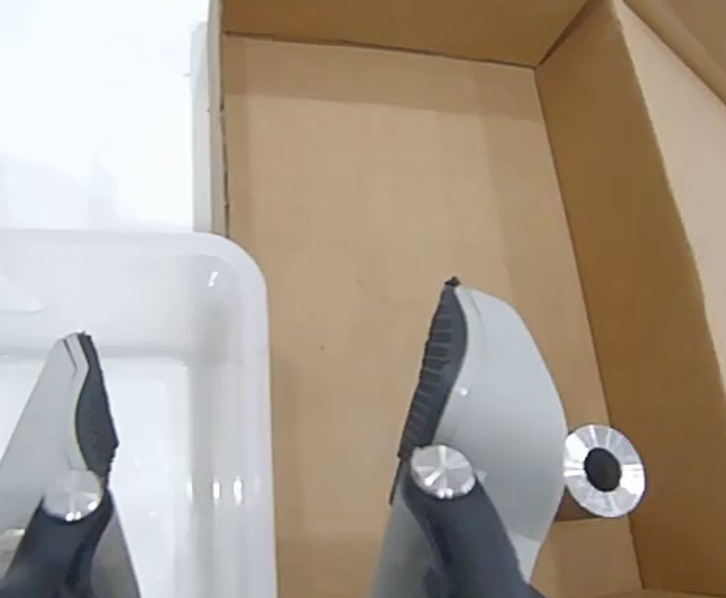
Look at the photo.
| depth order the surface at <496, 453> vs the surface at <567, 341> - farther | surface at <567, 341> |
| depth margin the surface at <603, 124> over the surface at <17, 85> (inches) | 2.1 |
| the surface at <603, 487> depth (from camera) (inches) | 10.6 |
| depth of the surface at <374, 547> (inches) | 10.8 |
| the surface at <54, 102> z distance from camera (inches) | 12.1 |
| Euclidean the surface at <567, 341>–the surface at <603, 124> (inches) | 4.7 |
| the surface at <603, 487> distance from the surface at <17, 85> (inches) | 13.3 |
